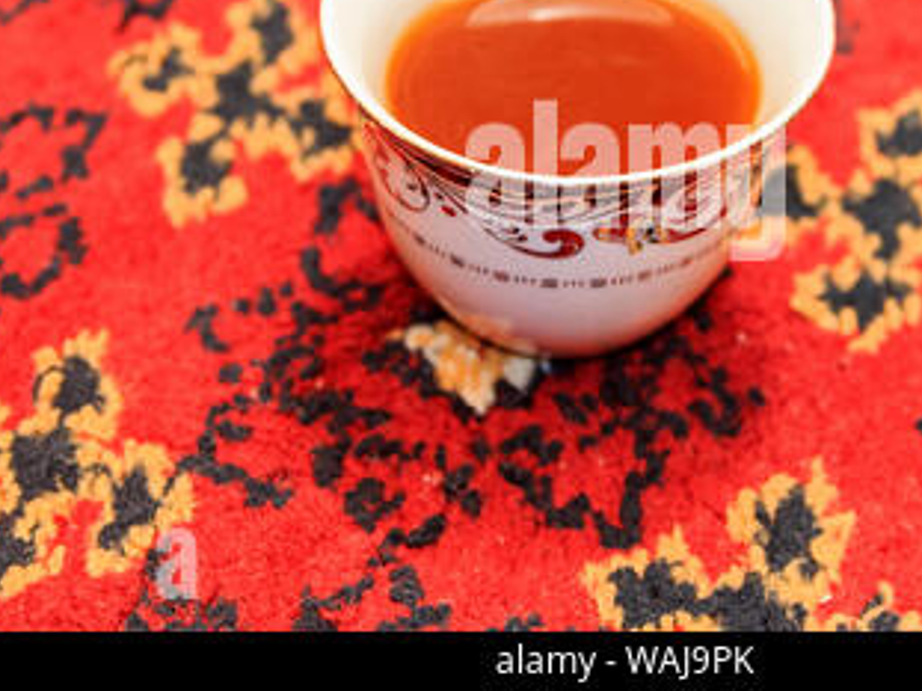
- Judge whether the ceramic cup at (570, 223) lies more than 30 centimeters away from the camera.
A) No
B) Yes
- A) No
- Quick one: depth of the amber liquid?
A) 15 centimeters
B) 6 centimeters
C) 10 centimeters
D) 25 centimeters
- D) 25 centimeters
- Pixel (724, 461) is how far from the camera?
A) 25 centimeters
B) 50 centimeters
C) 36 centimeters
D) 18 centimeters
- A) 25 centimeters
